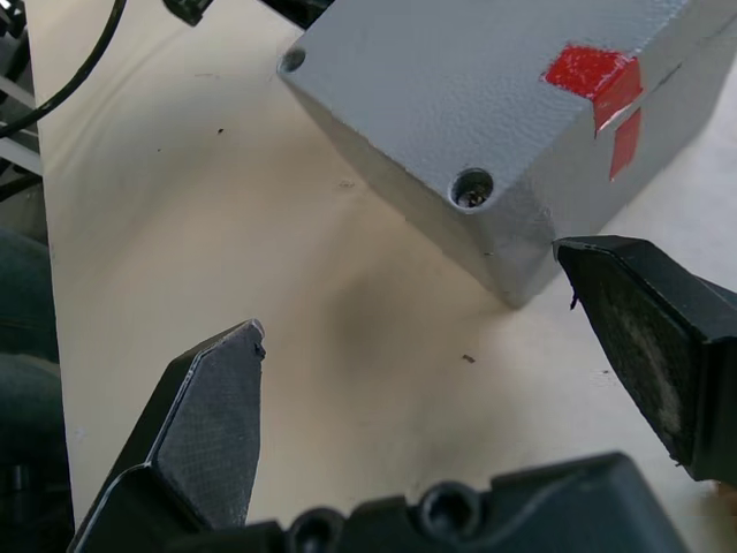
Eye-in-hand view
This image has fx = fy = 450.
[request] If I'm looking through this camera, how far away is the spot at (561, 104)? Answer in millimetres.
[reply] About 81 mm
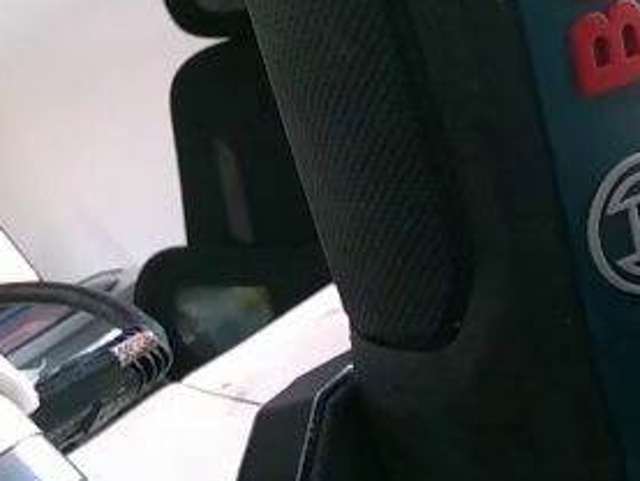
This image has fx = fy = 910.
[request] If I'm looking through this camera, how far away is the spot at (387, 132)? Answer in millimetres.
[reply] About 66 mm
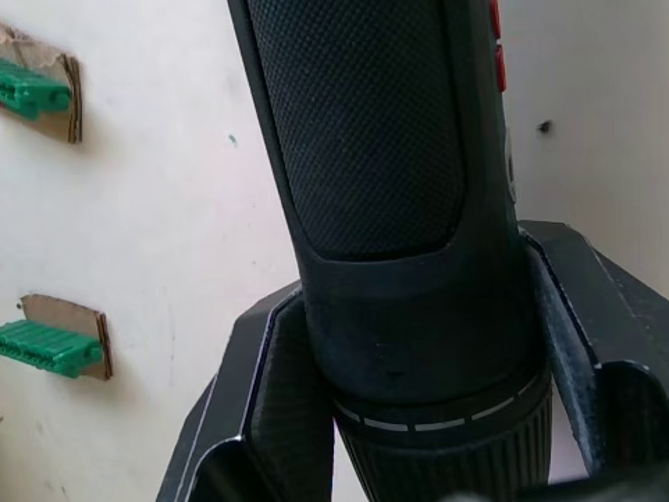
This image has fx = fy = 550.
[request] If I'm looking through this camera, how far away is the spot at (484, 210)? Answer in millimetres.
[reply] About 66 mm
